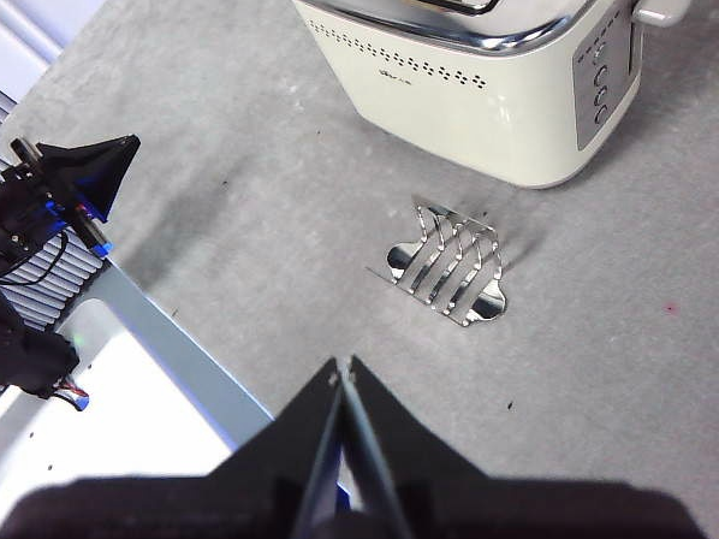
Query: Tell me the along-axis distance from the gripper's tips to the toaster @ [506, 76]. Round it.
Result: 25 centimetres.
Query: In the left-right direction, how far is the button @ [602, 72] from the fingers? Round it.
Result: Right by 17 centimetres.
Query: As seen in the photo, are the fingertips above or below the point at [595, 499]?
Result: Above.
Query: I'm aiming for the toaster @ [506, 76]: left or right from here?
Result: Right.
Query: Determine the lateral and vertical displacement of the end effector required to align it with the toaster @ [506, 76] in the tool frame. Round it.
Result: Right by 10 centimetres, then up by 6 centimetres.
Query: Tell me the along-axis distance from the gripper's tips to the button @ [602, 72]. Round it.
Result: 28 centimetres.
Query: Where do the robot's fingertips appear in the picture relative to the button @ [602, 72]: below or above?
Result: Below.
